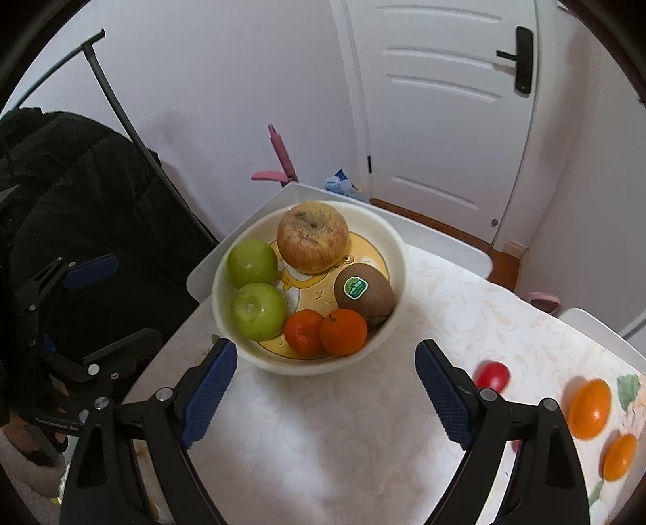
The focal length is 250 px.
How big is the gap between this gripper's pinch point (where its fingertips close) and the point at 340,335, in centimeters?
4.9

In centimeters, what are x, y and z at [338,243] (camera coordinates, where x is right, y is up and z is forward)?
(1.3, 2.9, 22.7)

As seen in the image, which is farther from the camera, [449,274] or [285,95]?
[285,95]

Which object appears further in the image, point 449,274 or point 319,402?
point 449,274

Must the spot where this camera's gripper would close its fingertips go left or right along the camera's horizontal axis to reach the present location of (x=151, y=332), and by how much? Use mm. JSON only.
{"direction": "left", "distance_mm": 98}

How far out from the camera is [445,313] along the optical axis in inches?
8.57

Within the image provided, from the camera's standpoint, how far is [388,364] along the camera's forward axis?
204mm

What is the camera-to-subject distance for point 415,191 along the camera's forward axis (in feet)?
3.951

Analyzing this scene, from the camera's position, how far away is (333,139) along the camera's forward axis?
3.341ft

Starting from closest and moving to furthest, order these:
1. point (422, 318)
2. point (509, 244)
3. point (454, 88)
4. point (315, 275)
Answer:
point (422, 318) → point (315, 275) → point (454, 88) → point (509, 244)

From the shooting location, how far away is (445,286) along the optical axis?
233 millimetres

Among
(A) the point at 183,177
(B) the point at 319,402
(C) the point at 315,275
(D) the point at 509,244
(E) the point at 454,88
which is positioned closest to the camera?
(B) the point at 319,402

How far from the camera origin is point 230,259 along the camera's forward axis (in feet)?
0.781

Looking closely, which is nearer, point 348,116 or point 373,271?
point 373,271

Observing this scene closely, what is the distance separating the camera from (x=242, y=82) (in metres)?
0.560

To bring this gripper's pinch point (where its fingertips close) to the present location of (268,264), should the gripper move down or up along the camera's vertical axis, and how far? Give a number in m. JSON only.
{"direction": "up", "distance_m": 0.047}

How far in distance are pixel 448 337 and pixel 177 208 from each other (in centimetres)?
54.6

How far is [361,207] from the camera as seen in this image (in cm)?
27.2

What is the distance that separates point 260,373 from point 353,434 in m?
0.104

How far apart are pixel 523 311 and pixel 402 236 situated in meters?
0.162

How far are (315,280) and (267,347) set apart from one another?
8.5cm

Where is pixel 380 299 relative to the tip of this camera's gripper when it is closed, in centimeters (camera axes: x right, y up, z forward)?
(4.5, 1.7, 6.8)

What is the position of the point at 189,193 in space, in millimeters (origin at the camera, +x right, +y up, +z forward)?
(-400, 241, 626)

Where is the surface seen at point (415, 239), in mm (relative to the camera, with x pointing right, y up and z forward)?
(99, 39, 255)

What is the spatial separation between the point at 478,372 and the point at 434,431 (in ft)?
0.215

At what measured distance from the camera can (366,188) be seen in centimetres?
138.3

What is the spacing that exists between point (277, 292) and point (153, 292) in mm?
330
